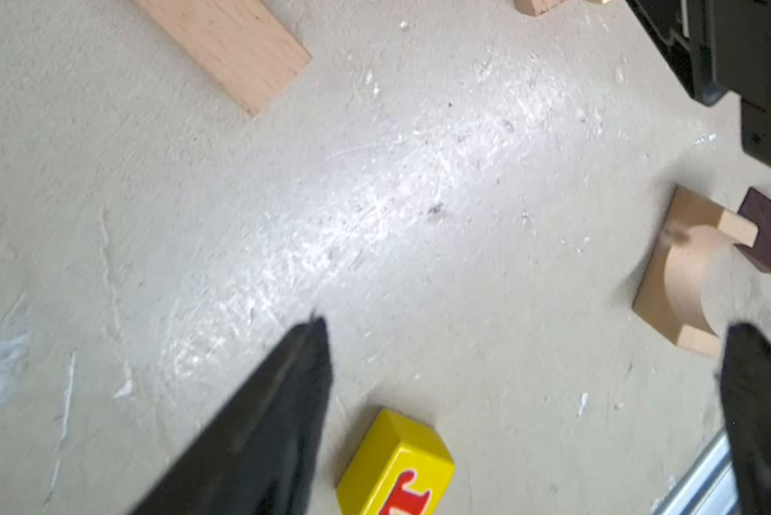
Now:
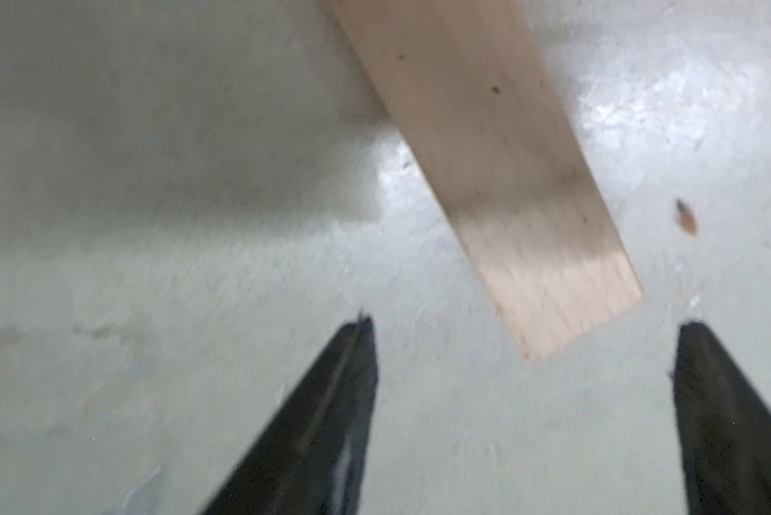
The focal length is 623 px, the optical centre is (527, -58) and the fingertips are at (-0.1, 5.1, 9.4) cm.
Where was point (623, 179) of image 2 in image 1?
[292, 9]
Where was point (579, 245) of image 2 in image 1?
[258, 34]
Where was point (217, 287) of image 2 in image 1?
[35, 147]
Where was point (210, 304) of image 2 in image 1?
[33, 161]
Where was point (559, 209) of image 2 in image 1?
[238, 15]
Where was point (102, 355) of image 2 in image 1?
out of view
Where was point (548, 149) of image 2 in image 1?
out of view
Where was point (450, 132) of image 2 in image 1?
out of view
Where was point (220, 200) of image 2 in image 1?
[22, 86]
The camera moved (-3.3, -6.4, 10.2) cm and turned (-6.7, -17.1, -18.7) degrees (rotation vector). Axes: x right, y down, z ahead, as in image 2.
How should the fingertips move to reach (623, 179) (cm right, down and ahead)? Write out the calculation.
Match in image 1: (292, 9)
Lens distortion: small
With the camera's turn undone = (292, 9) rotated by (6.7, 17.1, 18.7) degrees = (488, -110)
Parallax in y = -110 - 179 = -289 px
Pixels from centre = -110 - (-58) = -52 px
Depth = (focal length * move down - pixels from centre * move ahead) / parallax = (623 * (-6.4) - (-52) * 10.2) / (-289) = (-3987.2 - (-530.4)) / (-289) = -3456.8 / (-289) = 12.0 cm
Right of the camera ~ 1.9 cm
Down from the camera ~ 4.3 cm
From the fingertips = (right, down, depth) - fingertips = (1.9, 4.3, 12.0) - (-0.1, 5.1, 9.4) = (2.0, -0.8, 2.6) cm
Is that point where the fingertips would close? no
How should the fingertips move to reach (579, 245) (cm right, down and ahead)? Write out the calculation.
Match in image 1: (258, 34)
Lens distortion: small
With the camera's turn undone = (258, 34) rotated by (6.7, 17.1, 18.7) degrees = (454, -98)
Parallax in y = -98 - 245 = -343 px
Pixels from centre = -98 - (-58) = -40 px
Depth = (focal length * move down - pixels from centre * move ahead) / parallax = (623 * (-6.4) - (-40) * 10.2) / (-343) = (-3987.2 - (-408)) / (-343) = -3579.2 / (-343) = 10.4 cm
Right of the camera ~ 0.9 cm
Down from the camera ~ 4.7 cm
From the fingertips = (right, down, depth) - fingertips = (0.9, 4.7, 10.4) - (-0.1, 5.1, 9.4) = (1.0, -0.4, 1.0) cm
Is that point where the fingertips would close? maybe
